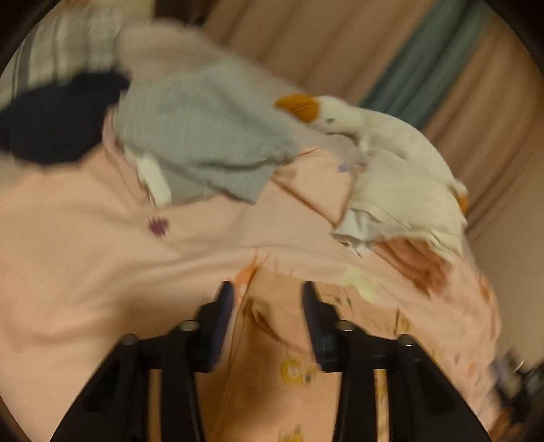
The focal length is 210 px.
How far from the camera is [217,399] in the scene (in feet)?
0.388

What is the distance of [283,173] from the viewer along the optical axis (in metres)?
0.337

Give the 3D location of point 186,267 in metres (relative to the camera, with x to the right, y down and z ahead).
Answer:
(-0.077, 0.032, 0.178)

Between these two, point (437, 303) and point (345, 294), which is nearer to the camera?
point (345, 294)

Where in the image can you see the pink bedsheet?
[85,272]

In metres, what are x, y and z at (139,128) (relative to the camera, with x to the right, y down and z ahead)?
(-0.171, -0.136, 0.207)

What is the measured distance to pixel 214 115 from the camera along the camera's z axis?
273 millimetres

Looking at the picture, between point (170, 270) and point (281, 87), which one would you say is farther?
point (281, 87)

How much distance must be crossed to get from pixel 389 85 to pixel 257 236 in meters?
1.055

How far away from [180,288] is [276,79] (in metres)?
1.023

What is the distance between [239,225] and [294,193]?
0.439ft

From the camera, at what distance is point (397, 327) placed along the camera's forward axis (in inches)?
9.71

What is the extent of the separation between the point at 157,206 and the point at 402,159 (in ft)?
1.586

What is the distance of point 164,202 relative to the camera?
0.674 ft

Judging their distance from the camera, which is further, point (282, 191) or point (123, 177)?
point (282, 191)

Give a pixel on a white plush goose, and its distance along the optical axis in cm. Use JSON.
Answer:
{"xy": [384, 136], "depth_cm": 55.1}

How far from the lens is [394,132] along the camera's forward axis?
543mm

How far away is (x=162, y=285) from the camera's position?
15.6 centimetres

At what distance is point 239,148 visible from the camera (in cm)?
26.6

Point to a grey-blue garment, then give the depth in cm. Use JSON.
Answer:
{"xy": [204, 143], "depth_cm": 24.3}
